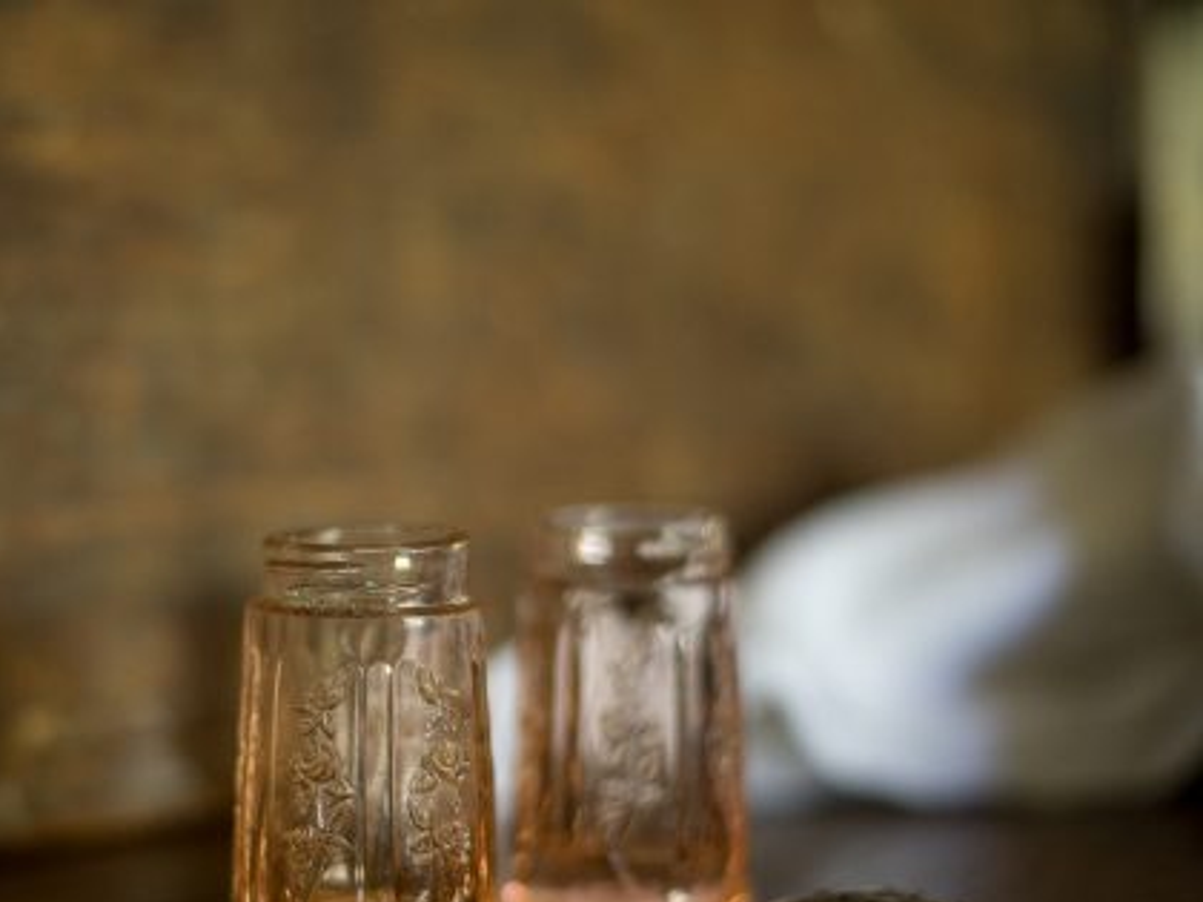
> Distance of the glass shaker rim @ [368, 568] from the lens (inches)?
20.2 in
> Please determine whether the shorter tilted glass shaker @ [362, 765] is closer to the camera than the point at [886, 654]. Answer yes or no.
Yes
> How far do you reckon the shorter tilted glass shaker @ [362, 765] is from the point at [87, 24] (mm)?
179 mm
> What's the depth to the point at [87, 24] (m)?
0.609 m
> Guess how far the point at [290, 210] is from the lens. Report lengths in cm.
64.3 cm
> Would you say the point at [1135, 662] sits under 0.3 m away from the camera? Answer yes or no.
No
